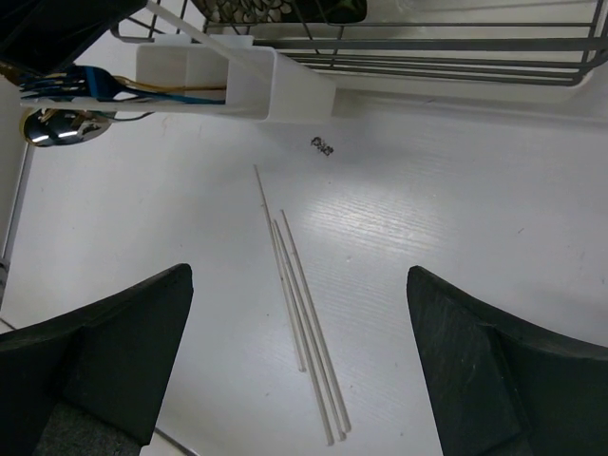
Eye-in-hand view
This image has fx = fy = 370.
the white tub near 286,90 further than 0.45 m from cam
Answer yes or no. no
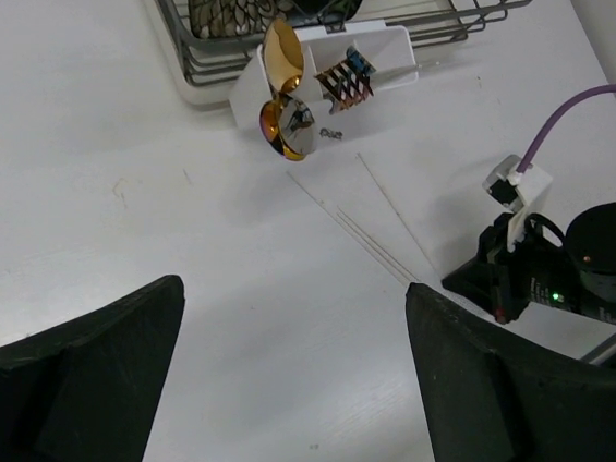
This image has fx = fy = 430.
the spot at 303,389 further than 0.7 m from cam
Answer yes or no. no
